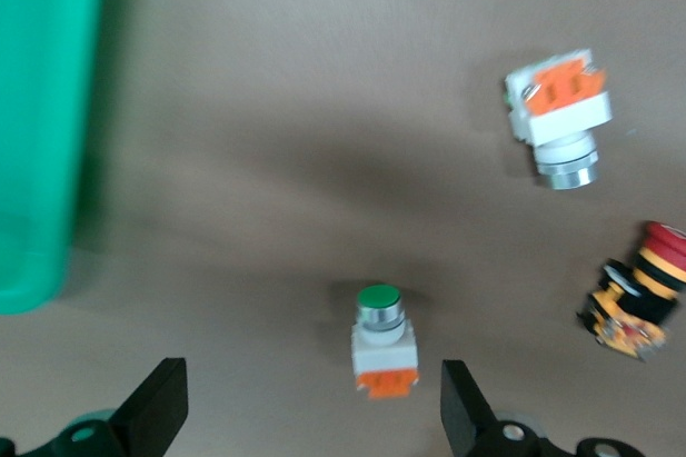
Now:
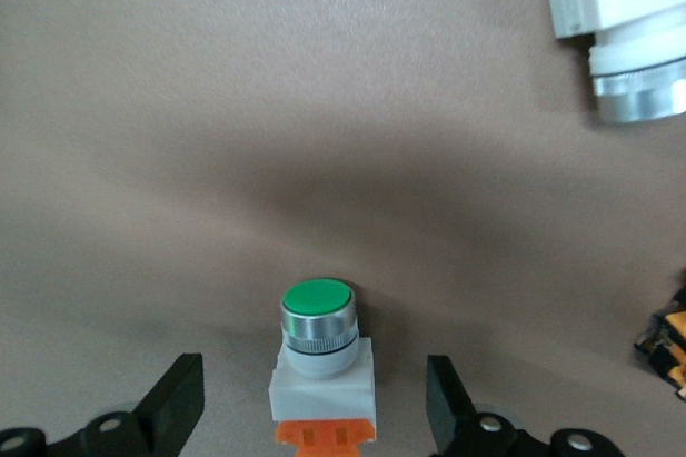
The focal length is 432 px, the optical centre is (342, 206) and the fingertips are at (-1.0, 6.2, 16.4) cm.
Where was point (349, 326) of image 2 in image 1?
[399, 313]
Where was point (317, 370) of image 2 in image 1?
[381, 341]
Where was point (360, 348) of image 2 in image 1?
[406, 326]
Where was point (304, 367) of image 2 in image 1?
[373, 339]
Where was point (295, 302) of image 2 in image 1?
[366, 300]
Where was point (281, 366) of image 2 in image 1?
[358, 337]
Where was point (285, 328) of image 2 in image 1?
[360, 315]
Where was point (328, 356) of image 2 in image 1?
[388, 332]
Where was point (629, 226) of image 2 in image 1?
[567, 241]
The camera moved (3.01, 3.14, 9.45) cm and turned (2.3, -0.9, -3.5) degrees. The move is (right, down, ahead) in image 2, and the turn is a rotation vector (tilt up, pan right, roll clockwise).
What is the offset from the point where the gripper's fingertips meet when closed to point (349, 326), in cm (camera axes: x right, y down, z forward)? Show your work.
In image 1: (399, 313)
Lens distortion: small
With the camera's turn undone = (399, 313) rotated by (-2.3, 0.9, 3.5) degrees = (399, 335)
Disparity in x = 399 − 349 = 50 px
Pixels from centre = 399 − 342 = 57 px
Depth = (focal length × move right − pixels from centre × move ahead) / disparity = (432 × 3.01 − 57 × 9.45) / 50 = (1300.32 − 538.65) / 50 = 761.67 / 50 = 15.2 cm
Right of the camera = (x − centre x) × depth / focal length = (349 − 342) × 15.2 / 432 = 0.2 cm
Down from the camera = (y − centre y) × depth / focal length = (326 − 206) × 15.2 / 432 = 4.2 cm
From the fingertips = (right, down, depth) − fingertips = (0.2, 4.2, 15.2) − (-1.0, 6.2, 16.4) = (1.2, -2.0, -1.2) cm
Between the fingers? no
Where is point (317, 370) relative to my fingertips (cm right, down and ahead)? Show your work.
In image 1: (381, 341)
Lens distortion: small
With the camera's turn undone = (381, 341) rotated by (-2.3, 0.9, 3.5) degrees = (379, 363)
Disparity in x = 379 − 317 = 62 px
Pixels from centre = 379 − 342 = 37 px
Depth = (focal length × move right − pixels from centre × move ahead) / disparity = (432 × 3.01 − 37 × 9.45) / 62 = (1300.32 − 349.65) / 62 = 950.67 / 62 = 15.3 cm
Right of the camera = (x − centre x) × depth / focal length = (317 − 342) × 15.3 / 432 = -0.9 cm
Down from the camera = (y − centre y) × depth / focal length = (370 − 206) × 15.3 / 432 = 5.8 cm
From the fingertips = (right, down, depth) − fingertips = (-0.9, 5.8, 15.3) − (-1.0, 6.2, 16.4) = (0.1, -0.4, -1.1) cm
Between the fingers? yes
